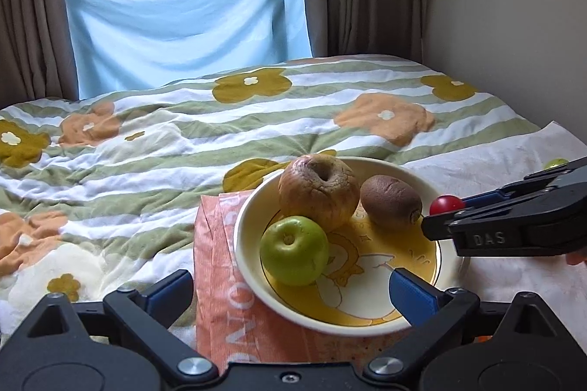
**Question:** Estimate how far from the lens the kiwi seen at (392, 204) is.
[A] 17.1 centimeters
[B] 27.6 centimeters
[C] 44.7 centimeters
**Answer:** B

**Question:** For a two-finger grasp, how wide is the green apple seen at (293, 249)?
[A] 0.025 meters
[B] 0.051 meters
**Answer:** B

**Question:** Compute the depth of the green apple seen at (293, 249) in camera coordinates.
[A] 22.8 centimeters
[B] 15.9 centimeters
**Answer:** A

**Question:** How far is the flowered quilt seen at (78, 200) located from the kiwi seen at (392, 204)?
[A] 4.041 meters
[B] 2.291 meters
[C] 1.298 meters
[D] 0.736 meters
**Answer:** D

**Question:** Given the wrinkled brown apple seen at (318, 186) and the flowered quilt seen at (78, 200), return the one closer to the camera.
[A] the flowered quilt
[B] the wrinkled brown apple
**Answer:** B

